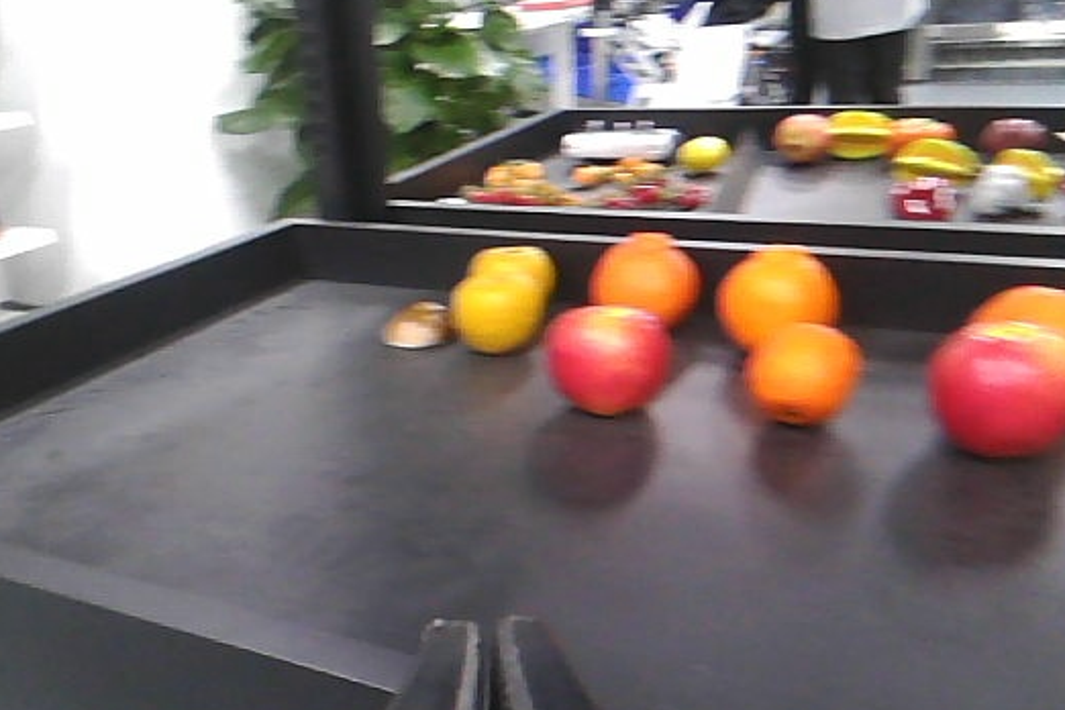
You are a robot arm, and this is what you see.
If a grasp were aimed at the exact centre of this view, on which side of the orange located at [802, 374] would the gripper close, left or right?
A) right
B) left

B)

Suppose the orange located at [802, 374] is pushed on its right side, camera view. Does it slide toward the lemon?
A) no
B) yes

B)

